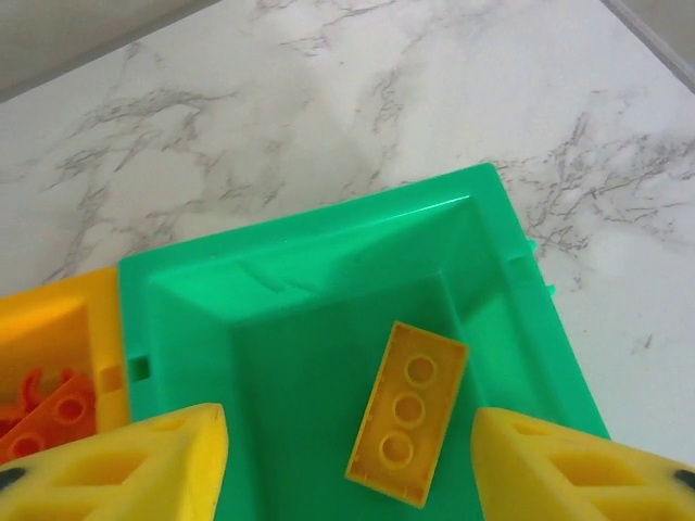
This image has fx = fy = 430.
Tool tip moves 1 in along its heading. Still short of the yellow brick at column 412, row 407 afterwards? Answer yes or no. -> Yes
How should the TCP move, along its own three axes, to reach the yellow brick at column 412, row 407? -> Right by 0.9 in, down by 1.9 in and forward by 2.3 in
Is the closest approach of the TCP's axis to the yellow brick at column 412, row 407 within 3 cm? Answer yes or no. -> No
